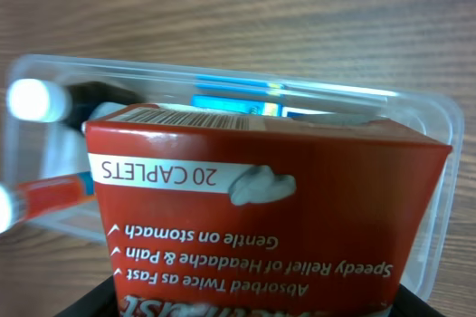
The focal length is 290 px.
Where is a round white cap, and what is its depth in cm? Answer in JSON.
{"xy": [38, 99], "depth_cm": 20.6}
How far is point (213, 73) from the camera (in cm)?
29.9
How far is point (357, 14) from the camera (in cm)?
26.6
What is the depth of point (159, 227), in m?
0.055
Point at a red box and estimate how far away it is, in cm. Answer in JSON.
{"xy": [261, 208], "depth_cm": 5.3}
